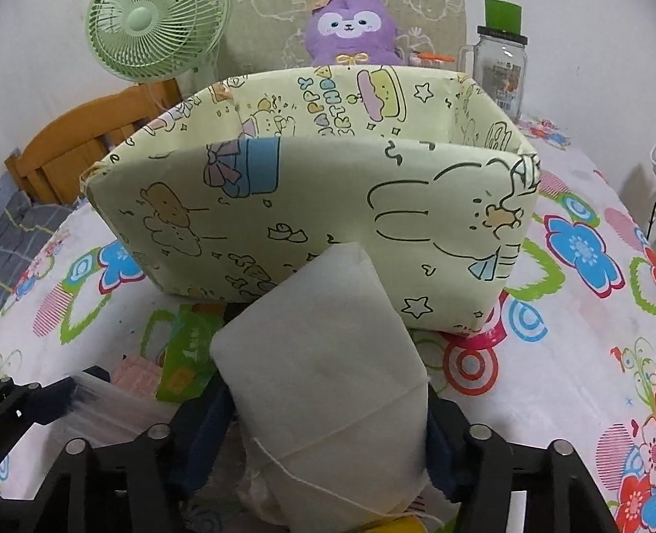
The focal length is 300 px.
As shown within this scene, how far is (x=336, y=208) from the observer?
0.10 m

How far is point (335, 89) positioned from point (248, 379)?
20.3 centimetres

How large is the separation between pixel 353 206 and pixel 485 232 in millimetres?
45

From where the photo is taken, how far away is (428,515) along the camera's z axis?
8.5 cm

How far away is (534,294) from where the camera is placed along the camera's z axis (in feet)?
0.51

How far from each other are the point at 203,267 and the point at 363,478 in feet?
0.38

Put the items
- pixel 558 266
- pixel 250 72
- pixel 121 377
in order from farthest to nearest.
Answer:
pixel 250 72 > pixel 558 266 > pixel 121 377

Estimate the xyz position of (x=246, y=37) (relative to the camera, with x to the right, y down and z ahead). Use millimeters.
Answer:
(-146, -432, 434)

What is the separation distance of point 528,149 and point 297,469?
125mm

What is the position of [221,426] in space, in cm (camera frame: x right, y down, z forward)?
(-3.4, 5.1, 8.3)

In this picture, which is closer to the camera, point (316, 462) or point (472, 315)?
point (316, 462)

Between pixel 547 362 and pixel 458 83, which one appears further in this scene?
pixel 458 83

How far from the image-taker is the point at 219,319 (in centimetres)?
13.3

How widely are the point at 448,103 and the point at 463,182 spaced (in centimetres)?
15.0

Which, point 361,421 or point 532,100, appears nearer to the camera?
point 361,421

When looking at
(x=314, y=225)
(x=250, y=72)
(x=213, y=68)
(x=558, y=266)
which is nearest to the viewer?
(x=314, y=225)

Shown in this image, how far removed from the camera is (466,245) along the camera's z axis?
0.10 metres

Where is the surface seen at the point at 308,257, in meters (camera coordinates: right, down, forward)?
(-0.008, -0.003, 0.120)

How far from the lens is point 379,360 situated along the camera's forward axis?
8.6 centimetres

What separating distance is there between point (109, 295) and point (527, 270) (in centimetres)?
30.2

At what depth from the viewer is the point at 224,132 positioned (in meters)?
0.22

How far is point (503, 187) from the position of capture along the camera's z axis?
77mm

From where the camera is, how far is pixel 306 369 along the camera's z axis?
0.09 metres
